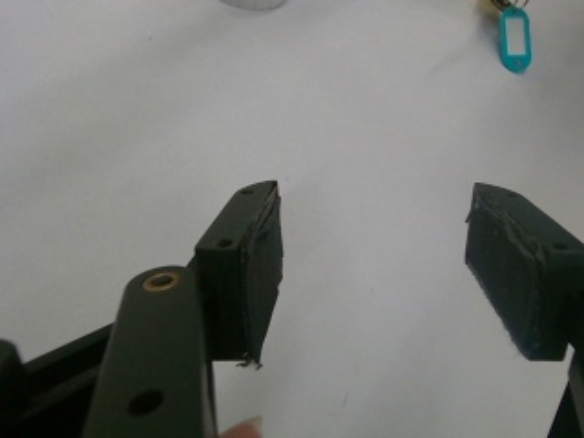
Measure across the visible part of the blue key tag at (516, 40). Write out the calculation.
Physical size ≈ 2.2 cm
Edges: (500, 40), (530, 40)
Size in the image = 530 - 500 = 30 px
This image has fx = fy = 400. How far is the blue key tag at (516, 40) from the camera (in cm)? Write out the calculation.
Depth = focal length · physical size / size in the image = 400 · 2.2 / 30 = 29.3 cm
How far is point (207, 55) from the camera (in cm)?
21.3
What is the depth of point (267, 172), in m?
0.19
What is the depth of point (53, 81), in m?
0.18
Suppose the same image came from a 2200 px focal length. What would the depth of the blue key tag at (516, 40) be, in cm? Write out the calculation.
Depth = focal length · physical size / size in the image = 2200 · 2.2 / 30 = 161.3 cm
